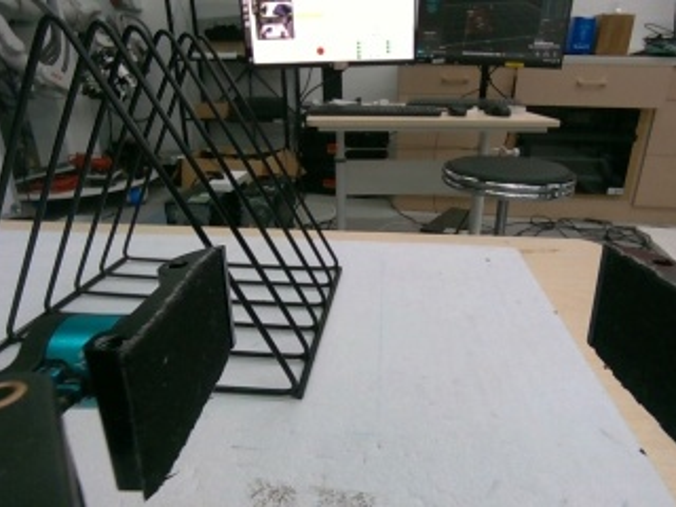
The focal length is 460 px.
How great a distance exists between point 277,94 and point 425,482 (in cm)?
326.5

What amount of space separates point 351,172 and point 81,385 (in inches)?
73.83

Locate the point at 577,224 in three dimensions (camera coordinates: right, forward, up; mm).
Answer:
(1298, 2410, 154)

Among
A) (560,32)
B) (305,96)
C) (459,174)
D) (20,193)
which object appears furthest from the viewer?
(305,96)

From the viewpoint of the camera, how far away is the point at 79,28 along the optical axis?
2762 mm

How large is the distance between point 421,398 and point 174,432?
18.3 centimetres

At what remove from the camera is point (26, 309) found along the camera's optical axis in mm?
335

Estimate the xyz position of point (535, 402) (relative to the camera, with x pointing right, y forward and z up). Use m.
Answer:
(0.103, 0.233, -0.078)

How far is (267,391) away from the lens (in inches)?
9.63

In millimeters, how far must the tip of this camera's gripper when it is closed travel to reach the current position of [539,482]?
137

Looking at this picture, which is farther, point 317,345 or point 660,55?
point 660,55

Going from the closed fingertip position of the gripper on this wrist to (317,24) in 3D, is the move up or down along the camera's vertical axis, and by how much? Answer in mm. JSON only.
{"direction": "up", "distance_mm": 817}

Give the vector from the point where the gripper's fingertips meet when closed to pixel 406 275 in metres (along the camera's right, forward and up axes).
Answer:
(0.042, 0.266, -0.012)

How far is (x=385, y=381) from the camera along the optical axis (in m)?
0.25

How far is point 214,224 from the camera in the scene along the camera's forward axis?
1.65 meters

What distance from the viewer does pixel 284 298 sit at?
1.133 ft

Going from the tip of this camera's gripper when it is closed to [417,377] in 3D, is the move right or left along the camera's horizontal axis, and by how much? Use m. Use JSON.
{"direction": "right", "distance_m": 0.029}

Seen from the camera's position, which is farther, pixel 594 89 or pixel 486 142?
pixel 594 89

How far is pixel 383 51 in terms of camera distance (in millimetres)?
1651

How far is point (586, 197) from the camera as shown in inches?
95.66

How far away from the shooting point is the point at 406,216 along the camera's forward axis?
2.61m

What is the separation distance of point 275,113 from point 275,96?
0.20m

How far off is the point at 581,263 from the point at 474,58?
4.841 ft

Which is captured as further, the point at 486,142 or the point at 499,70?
the point at 499,70

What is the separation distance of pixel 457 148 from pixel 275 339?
232.4 centimetres

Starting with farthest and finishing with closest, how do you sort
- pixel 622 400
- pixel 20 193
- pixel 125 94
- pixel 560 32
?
pixel 125 94
pixel 20 193
pixel 560 32
pixel 622 400

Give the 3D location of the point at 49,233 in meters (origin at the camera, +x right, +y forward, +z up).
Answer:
(-0.292, 0.480, 0.020)
